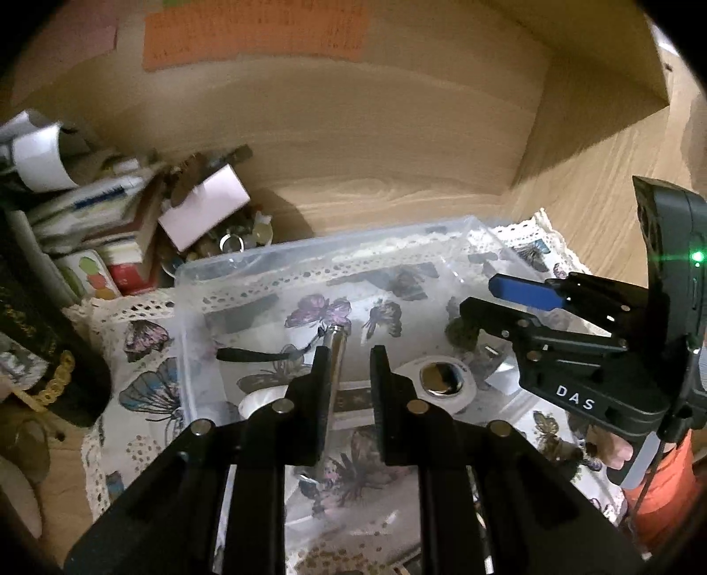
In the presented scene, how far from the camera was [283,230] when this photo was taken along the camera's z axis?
30.5cm

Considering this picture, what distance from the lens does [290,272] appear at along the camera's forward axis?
23.8 centimetres

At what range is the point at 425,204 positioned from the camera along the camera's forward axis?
0.363 m

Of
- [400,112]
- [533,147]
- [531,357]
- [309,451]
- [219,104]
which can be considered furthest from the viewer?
[533,147]

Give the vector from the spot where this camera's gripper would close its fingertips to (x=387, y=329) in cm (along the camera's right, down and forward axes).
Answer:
(3.0, 0.2, 9.5)

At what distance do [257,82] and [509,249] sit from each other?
269 millimetres

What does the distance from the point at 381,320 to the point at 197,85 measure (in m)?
0.269

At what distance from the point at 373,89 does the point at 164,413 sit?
33.5 centimetres

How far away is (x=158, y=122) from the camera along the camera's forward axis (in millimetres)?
162

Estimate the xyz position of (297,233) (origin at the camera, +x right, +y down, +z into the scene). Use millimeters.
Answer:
(-66, -62, 316)

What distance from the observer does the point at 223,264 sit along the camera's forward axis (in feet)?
0.523

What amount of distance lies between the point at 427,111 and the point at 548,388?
0.299 meters

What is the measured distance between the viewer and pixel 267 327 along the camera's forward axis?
0.210 metres

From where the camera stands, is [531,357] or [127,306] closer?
[531,357]

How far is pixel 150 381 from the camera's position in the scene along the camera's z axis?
148 mm

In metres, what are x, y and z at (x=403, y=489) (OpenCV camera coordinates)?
(0.032, 0.129, 0.133)

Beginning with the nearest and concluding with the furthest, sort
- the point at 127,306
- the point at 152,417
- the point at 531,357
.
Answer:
1. the point at 531,357
2. the point at 152,417
3. the point at 127,306

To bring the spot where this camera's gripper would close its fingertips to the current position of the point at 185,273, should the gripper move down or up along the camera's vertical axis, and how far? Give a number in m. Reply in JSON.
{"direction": "up", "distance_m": 0.042}

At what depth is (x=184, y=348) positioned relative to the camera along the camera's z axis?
4.37 inches

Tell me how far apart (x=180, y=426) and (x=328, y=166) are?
276mm

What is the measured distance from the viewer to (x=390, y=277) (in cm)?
26.8

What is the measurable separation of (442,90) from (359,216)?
7.62 inches

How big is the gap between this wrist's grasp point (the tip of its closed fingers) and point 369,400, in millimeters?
44

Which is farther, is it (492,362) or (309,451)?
(492,362)

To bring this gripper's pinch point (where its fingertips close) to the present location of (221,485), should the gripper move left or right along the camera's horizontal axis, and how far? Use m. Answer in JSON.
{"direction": "left", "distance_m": 0.035}

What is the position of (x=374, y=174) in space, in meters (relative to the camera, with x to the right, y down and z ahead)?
(0.026, -0.131, 0.301)

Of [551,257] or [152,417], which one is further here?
[551,257]
